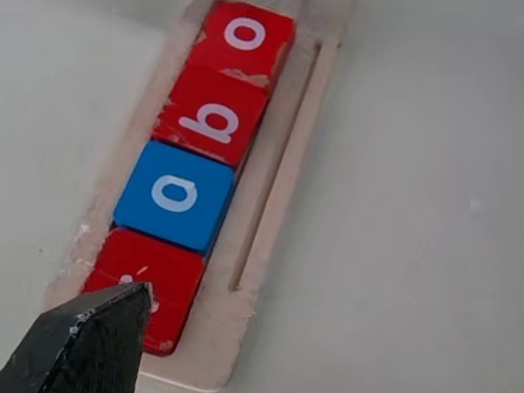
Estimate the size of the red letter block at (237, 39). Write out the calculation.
True size ≈ 3.1 cm
Edge pixels: (203, 28), (284, 55)
Size in the image = √((284 − 203)² + (55 − 28)²) = 85 px
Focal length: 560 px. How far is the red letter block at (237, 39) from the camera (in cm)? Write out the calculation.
Depth = focal length × true size / size in the image = 560 × 3.1 / 85 = 20.4 cm
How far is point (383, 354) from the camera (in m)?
0.178
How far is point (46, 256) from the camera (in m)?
0.170
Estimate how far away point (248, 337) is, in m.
0.174
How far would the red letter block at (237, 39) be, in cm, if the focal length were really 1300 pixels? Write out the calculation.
Depth = focal length × true size / size in the image = 1300 × 3.1 / 85 = 47.4 cm
